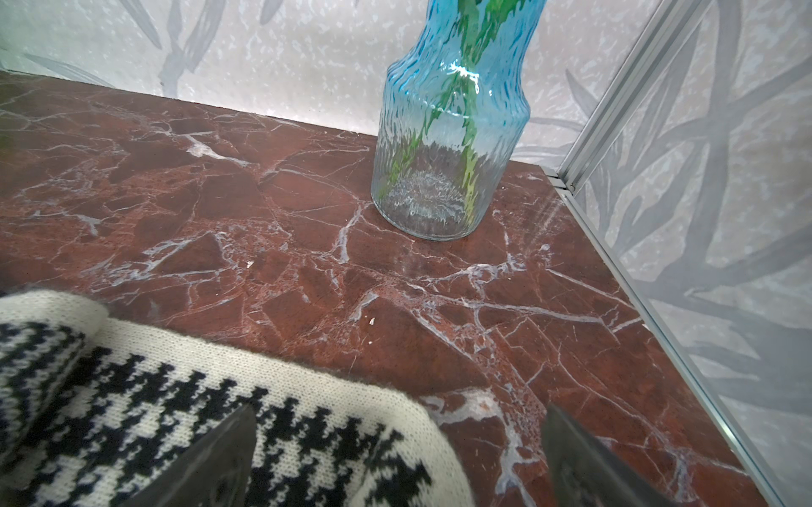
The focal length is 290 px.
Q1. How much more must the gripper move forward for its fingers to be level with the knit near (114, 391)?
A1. 3.9 centimetres

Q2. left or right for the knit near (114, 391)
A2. Left

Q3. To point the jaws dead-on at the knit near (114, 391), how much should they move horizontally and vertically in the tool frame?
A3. Left 14.8 centimetres; down 3.8 centimetres

